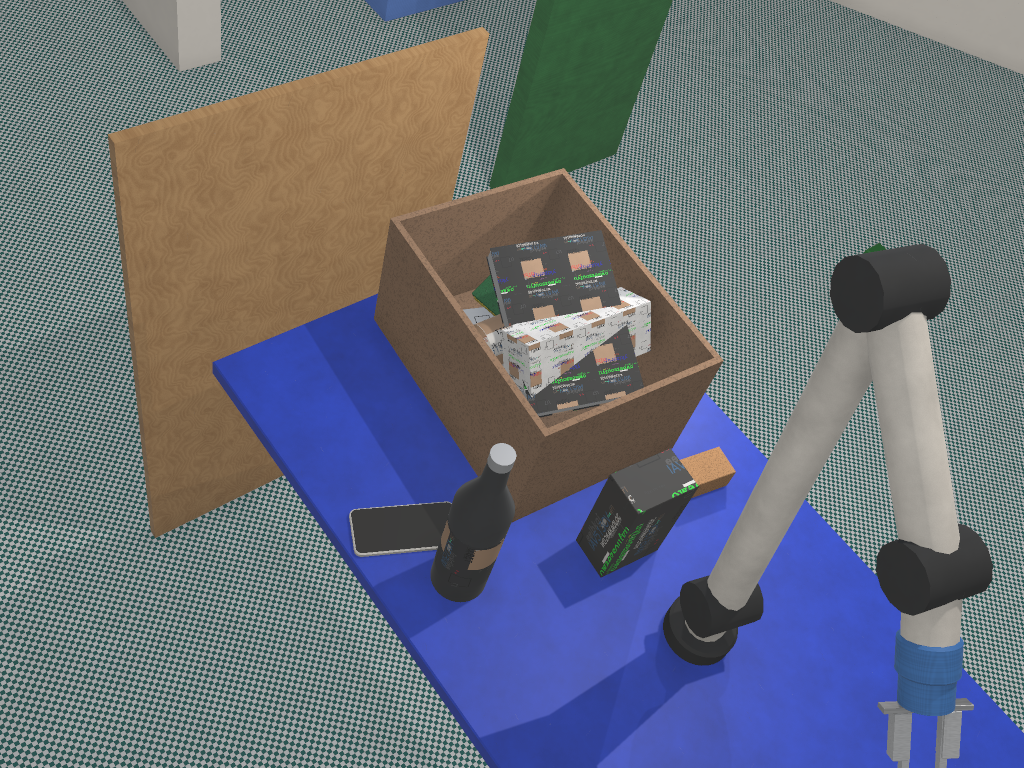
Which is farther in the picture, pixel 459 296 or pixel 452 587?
pixel 459 296

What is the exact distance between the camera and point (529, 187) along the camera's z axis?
1.634 metres

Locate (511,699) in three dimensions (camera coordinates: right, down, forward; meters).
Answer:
(-0.001, 0.396, 1.375)

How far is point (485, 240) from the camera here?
1679 millimetres

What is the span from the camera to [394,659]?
2343 millimetres

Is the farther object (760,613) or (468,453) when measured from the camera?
(468,453)

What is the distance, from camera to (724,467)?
1613 mm

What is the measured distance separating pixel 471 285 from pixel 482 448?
345 millimetres

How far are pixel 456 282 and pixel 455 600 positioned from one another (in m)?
0.531

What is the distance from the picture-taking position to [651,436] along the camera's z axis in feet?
5.154

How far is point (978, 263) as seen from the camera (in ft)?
11.636

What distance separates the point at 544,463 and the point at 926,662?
0.536 metres

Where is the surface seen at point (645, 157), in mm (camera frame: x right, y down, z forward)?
(429, -728, 3518)

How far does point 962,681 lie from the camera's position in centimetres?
152.6

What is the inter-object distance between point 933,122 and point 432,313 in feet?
10.103

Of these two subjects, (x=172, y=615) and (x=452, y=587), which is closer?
(x=452, y=587)

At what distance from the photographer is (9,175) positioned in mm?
2925
